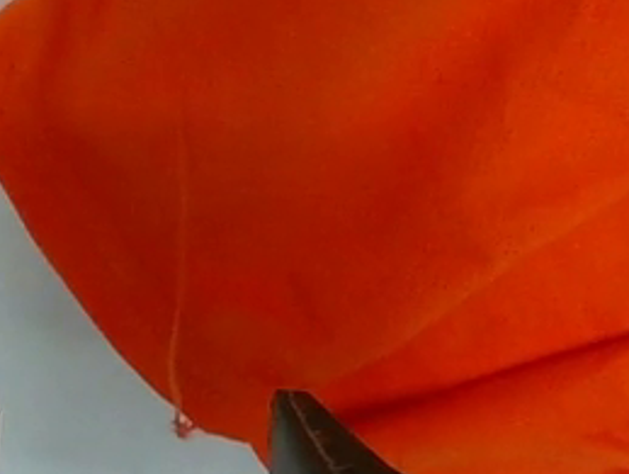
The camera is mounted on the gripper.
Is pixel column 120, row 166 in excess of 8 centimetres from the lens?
yep
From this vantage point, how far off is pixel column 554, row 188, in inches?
7.4 inches
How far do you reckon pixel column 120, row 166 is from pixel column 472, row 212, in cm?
7.0 centimetres
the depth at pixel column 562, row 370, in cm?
22.1 centimetres
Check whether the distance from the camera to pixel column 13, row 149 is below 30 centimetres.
yep
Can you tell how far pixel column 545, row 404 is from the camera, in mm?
222 millimetres
